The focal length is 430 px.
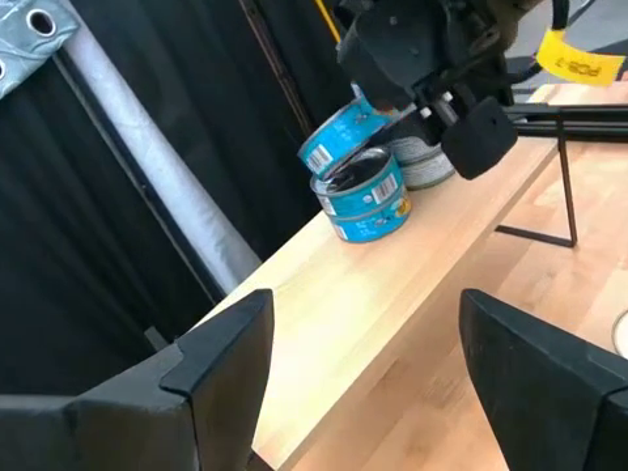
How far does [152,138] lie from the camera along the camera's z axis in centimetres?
111.9

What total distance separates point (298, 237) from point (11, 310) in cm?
93.7

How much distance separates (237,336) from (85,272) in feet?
4.029

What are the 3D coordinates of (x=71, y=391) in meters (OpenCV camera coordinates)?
(-0.674, 0.434, 1.174)

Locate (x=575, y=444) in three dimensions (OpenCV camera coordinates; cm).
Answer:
(3.9, 3.2, 6.2)

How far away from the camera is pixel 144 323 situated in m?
1.287

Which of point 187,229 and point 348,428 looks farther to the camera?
point 187,229

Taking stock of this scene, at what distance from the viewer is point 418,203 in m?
0.432

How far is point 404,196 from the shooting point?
1.362ft

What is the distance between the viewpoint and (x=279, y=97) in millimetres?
1523

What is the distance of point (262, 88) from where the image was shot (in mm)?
1452

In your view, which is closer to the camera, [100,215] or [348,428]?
[348,428]

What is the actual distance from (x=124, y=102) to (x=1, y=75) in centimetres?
25.1

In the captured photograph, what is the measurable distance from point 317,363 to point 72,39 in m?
1.029

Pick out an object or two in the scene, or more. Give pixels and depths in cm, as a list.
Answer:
- tins [366,196]: 38.5 cm

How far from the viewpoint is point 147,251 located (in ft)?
4.105

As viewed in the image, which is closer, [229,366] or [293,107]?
[229,366]

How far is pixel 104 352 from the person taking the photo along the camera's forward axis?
121.8 cm
